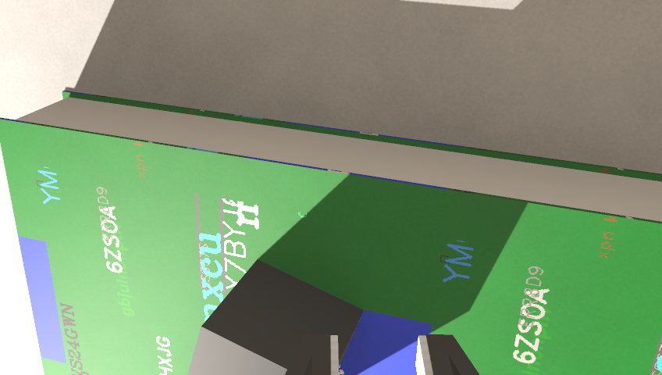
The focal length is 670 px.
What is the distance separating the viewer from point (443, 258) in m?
0.149

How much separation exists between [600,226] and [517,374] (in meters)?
0.042

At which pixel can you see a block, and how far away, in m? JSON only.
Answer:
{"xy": [268, 324], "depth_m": 0.147}

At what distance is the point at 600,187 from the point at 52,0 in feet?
0.498

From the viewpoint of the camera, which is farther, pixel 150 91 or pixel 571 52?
pixel 150 91

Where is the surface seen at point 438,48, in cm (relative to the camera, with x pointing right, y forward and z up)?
(2.5, 15.8, 3.3)

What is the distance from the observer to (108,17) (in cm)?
18.3

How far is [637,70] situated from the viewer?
14.6cm

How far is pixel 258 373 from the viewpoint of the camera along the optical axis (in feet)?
0.460

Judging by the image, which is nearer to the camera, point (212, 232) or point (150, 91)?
point (212, 232)

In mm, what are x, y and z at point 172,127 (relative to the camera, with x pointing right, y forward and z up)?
(-42, 175, 16)

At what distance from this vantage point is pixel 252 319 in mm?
146

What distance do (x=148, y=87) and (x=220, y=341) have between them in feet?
0.268

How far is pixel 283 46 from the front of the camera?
17.0 cm

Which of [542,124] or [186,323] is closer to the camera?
[542,124]

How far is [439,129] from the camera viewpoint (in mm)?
166

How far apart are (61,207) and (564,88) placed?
0.131 meters

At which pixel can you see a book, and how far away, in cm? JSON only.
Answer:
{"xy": [334, 222], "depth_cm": 15.4}

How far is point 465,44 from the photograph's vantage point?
156mm
